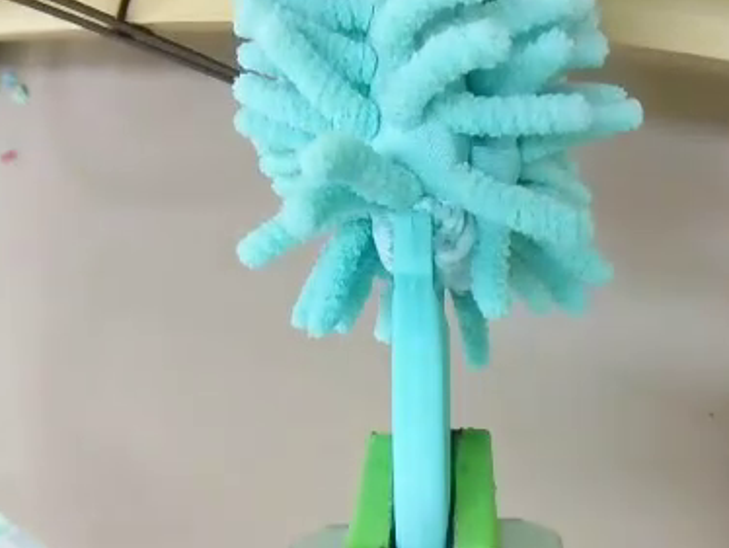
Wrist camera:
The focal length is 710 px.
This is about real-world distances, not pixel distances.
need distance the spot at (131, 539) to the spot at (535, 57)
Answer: 52.3 cm
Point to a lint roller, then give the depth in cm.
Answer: Not visible
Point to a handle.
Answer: (416, 369)
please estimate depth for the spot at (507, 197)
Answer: 10.9 cm
